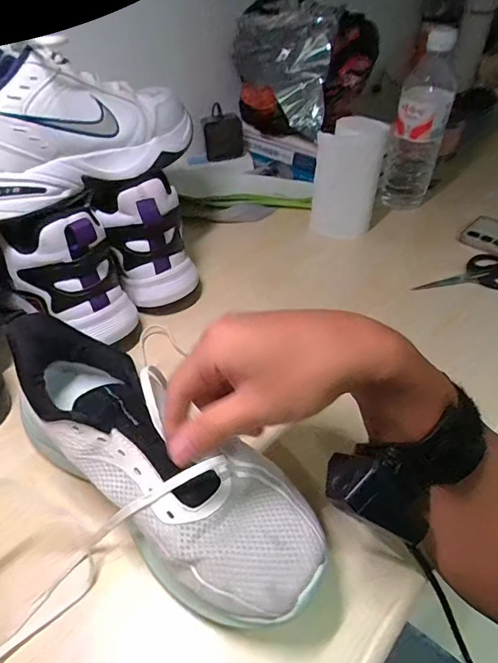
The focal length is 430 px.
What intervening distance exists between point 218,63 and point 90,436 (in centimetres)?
60.7

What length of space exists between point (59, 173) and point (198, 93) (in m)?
0.391

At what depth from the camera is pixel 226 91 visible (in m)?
0.686

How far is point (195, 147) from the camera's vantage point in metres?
0.716

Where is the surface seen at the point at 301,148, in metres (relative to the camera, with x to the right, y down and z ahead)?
(0.087, -0.301, 0.708)

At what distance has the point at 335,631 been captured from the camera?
276mm

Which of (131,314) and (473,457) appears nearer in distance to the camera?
(473,457)

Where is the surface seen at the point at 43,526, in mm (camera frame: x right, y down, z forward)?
(-153, 144, 320)

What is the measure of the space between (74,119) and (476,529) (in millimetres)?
420

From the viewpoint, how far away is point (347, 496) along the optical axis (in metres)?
0.237

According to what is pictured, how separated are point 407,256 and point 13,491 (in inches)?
19.93

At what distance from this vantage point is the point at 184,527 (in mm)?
257

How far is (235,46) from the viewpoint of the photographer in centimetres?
64.0

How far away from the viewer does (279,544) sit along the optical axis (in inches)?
10.00

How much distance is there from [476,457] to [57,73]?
0.413 m

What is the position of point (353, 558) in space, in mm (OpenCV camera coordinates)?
(74, 160, 304)

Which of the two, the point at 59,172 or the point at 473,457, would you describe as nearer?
the point at 473,457

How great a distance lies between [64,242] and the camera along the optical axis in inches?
14.34

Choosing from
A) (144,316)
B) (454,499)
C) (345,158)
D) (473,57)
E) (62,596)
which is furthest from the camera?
(473,57)

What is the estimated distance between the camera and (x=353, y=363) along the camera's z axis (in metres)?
0.220

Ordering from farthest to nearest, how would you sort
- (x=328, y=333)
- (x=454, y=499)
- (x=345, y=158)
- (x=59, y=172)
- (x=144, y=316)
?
(x=345, y=158) > (x=144, y=316) > (x=59, y=172) > (x=454, y=499) > (x=328, y=333)

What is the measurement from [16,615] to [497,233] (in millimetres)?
737

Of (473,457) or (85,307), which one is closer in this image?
(473,457)
